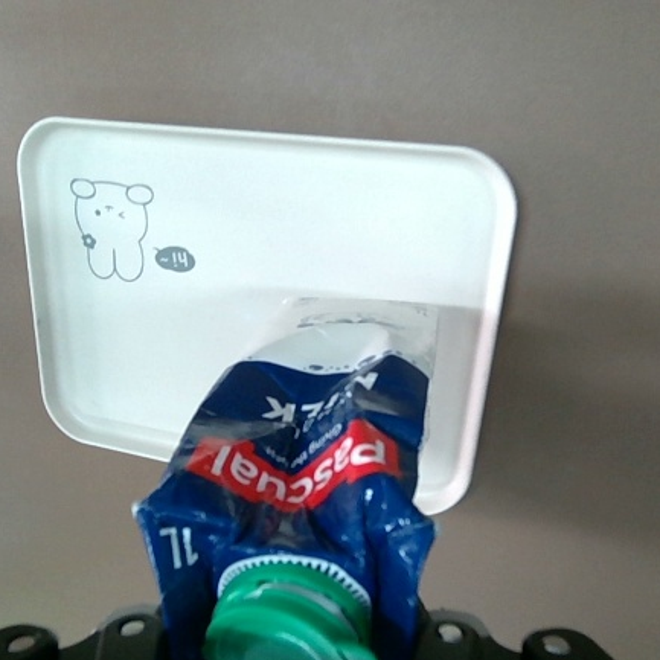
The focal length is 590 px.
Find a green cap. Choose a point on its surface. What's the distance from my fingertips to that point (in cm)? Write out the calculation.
Where the fingertips would meet: at (303, 582), depth ≈ 16.4 cm
Green cap: at (293, 651), depth ≈ 10.4 cm
Forward = object depth − fingertip depth = 10.4 − 16.4 = -6.0 cm
Right of the fingertips ≈ 0.2 cm
Down from the fingertips ≈ -1.0 cm
Total distance = √(forward² + right² + down²) = √((-6.0)² + 0.2² + (-1.0)²) = 6.1 cm
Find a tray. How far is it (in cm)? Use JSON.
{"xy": [262, 229], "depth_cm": 35.3}
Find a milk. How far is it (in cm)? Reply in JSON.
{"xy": [293, 473], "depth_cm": 13.5}
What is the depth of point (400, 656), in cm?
11.5
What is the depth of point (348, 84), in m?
0.315
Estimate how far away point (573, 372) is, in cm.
33.1
